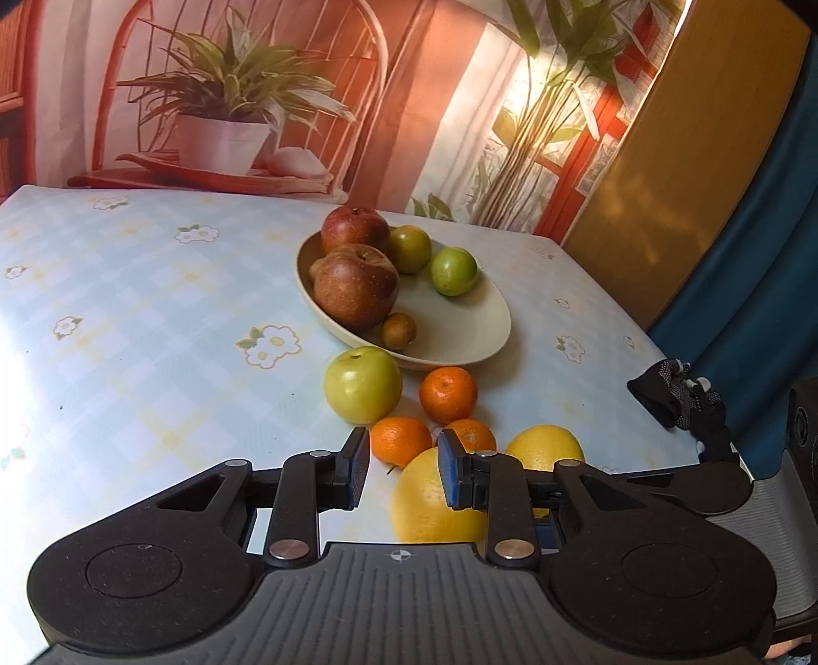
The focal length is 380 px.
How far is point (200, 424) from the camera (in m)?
0.198
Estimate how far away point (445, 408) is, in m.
0.244
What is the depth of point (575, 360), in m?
0.384
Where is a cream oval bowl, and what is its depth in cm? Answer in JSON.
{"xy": [459, 347], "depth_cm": 32.3}
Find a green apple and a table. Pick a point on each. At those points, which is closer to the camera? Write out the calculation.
Green apple: at (363, 383), depth ~ 21.4 cm
Table: at (153, 307), depth ~ 24.4 cm
Compare the depths: 21.4 < 24.4
Closer to the camera: green apple
